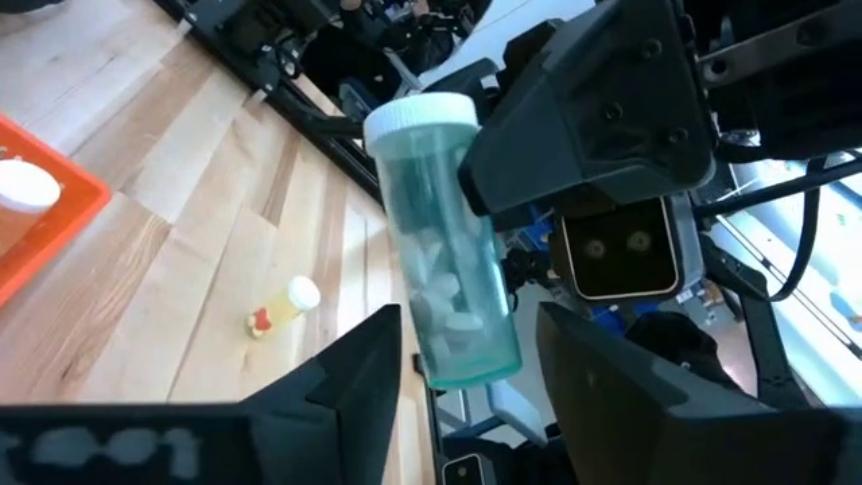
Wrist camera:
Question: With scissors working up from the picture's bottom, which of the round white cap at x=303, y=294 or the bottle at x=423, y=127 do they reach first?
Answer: The round white cap.

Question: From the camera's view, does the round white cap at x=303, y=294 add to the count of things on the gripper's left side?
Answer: Yes.

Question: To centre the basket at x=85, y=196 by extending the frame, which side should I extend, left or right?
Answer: Left.

